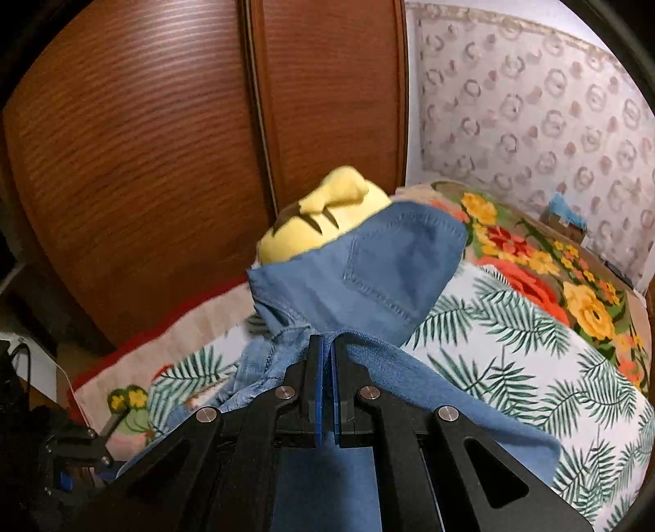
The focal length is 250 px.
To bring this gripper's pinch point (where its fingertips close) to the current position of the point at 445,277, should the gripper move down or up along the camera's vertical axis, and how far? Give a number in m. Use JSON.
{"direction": "up", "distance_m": 0.041}

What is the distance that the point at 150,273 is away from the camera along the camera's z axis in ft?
1.790

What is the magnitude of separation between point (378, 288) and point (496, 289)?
0.172 m

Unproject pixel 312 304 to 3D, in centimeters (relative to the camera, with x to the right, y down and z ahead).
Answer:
(-1.0, 2.1, 21.9)

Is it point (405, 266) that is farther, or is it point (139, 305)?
point (139, 305)

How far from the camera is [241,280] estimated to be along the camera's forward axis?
0.734 m

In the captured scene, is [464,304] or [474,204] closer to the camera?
[464,304]

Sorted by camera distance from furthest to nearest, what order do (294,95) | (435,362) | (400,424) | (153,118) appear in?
(294,95), (153,118), (435,362), (400,424)

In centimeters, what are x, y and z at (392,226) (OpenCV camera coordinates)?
(8.3, -6.6, 29.2)

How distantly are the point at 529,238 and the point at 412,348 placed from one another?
0.971m

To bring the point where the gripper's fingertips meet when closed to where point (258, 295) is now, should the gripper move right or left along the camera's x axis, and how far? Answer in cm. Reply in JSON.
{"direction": "left", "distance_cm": 6.0}

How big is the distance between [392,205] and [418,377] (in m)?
0.246

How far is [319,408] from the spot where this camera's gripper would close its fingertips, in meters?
0.055

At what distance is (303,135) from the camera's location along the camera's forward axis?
0.636 meters

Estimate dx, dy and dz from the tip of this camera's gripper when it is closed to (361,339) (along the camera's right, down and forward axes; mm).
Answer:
(20, -3, 9)

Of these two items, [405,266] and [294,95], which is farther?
[294,95]

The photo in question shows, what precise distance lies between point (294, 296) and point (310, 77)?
671 millimetres

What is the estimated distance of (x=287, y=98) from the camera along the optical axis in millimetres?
540

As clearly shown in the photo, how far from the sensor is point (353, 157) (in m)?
0.813

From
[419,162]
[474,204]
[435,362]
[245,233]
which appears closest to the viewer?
[435,362]

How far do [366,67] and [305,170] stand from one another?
0.462 meters

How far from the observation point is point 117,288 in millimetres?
487

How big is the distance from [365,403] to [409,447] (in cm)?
2.2

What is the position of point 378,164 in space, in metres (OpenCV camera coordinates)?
(0.223, -0.474, 0.920)

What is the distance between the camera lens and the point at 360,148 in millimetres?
813

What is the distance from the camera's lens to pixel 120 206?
16.38 inches

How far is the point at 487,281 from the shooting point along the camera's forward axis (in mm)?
279
